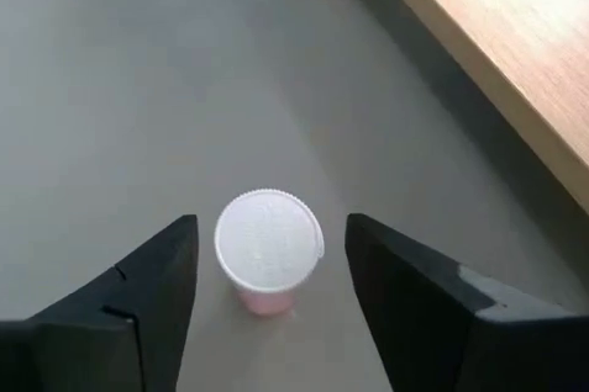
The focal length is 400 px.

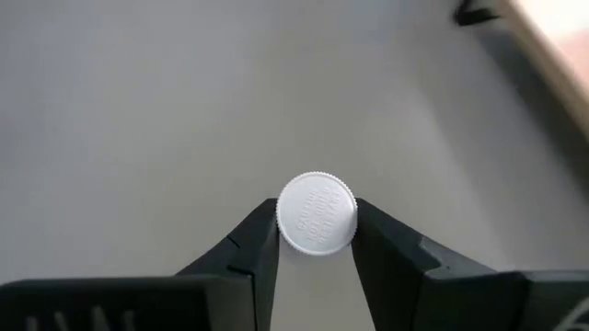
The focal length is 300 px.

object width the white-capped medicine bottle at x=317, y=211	25 millimetres
